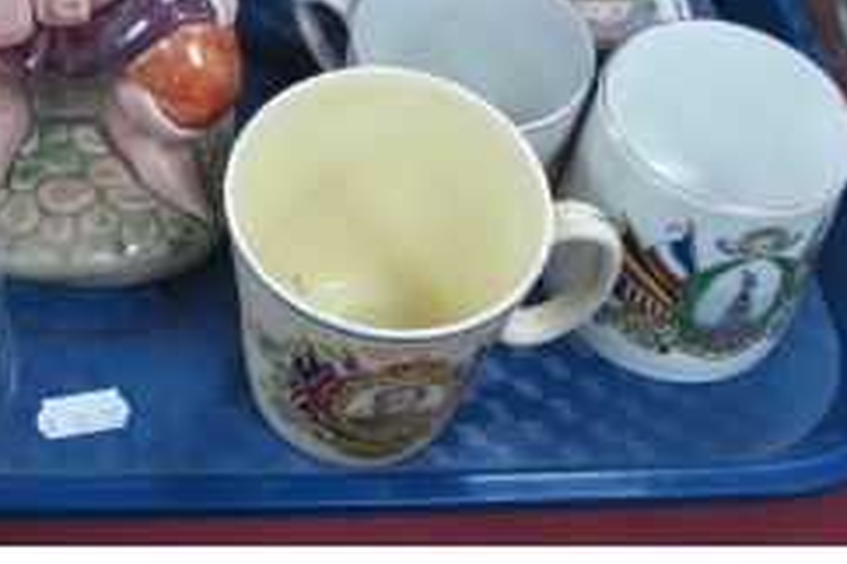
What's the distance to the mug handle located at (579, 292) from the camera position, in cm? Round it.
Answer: It's 70 centimeters away.
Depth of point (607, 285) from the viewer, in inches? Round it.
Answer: Its depth is about 27 inches.
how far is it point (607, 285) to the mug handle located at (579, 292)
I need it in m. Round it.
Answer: approx 0.01 meters
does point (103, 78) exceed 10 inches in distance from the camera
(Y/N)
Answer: Y
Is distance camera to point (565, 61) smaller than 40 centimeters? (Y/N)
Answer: N
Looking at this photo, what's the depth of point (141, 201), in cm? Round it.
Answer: Estimated at 75 centimeters.
